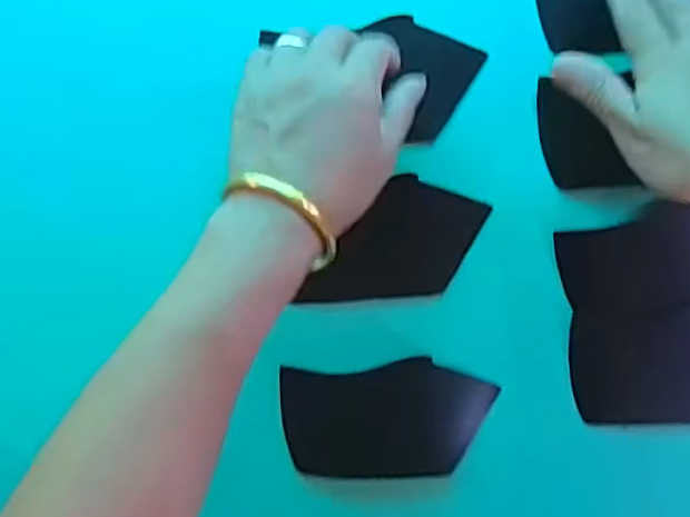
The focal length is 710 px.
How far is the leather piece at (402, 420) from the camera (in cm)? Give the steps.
Opposite edges: (280, 413), (497, 397)
Physical span ≈ 13.6 cm
Span in the image = sqrt((497 - 280)^2 + (413 - 397)^2) = 218 px
Distance from the camera = focal length * physical span / span in the image = 710 * 13.6 / 218 = 44.3 cm
